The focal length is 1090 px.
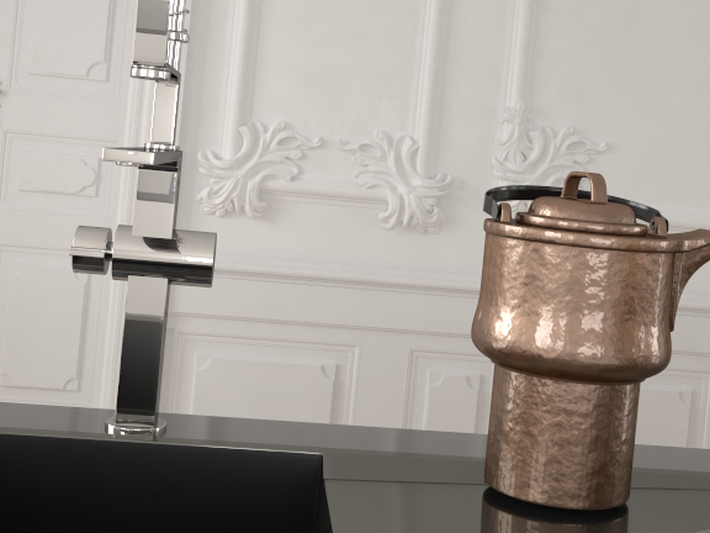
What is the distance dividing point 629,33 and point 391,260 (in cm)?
106

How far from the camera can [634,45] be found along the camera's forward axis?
11.3 feet

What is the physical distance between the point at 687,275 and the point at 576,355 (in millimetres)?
146

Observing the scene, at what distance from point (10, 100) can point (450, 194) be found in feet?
5.30

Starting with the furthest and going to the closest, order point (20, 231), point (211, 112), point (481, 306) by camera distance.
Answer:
point (20, 231)
point (211, 112)
point (481, 306)

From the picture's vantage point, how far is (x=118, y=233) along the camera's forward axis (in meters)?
1.02

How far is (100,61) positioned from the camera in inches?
152

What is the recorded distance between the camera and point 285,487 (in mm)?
1013

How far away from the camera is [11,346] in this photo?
3.94 metres

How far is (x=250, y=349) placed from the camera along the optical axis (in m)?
3.45

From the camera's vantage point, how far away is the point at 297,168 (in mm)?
3386

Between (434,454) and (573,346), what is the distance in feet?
0.71

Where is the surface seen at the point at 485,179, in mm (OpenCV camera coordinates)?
(415, -277, 3450)

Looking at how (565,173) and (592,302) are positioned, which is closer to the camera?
(592,302)

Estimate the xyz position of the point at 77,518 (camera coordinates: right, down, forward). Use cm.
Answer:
(-25, 22, 100)

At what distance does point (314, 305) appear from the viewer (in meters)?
3.43

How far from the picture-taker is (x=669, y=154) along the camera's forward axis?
3.49 m

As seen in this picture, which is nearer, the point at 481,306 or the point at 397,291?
the point at 481,306

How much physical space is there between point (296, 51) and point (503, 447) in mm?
2567

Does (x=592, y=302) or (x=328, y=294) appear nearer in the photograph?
(x=592, y=302)

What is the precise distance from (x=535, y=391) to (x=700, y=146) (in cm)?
280

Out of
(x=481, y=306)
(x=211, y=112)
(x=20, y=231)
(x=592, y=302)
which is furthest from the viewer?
(x=20, y=231)

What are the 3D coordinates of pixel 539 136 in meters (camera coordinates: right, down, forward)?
(0.58, -0.41, 3.42)
